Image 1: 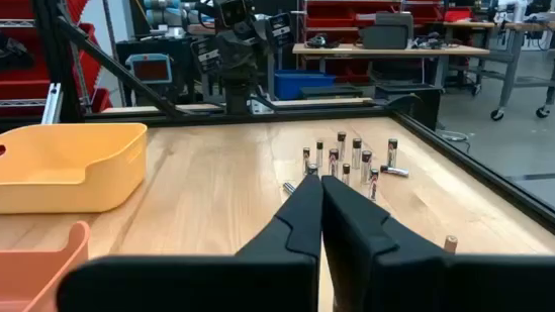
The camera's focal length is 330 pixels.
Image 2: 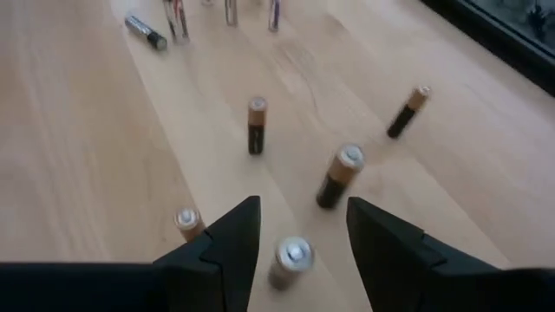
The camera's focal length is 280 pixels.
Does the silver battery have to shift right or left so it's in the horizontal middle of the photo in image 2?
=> right
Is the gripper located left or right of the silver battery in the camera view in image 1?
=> left
